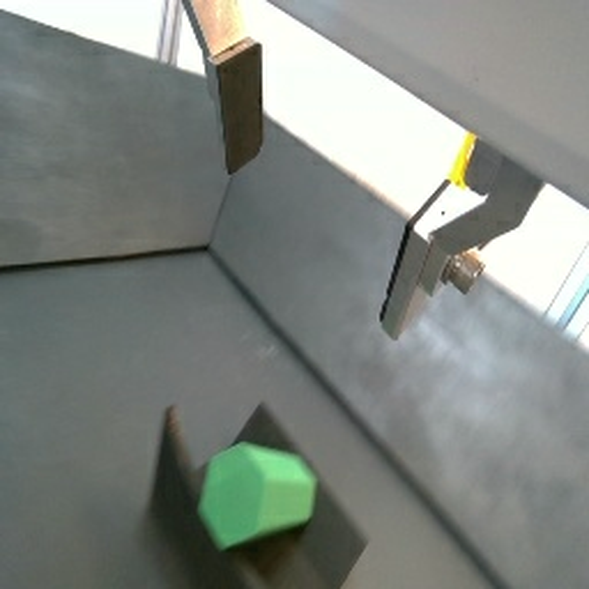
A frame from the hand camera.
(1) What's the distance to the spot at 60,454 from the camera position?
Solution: 26.1 centimeters, roughly.
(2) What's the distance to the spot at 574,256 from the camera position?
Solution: 44.6 centimeters, roughly.
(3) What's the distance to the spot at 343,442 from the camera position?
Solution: 37.7 centimeters, roughly.
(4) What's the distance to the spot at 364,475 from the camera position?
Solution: 35.7 centimeters, roughly.
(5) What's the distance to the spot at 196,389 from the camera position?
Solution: 35.2 centimeters, roughly.
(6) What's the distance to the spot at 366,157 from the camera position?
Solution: 58.6 centimeters, roughly.
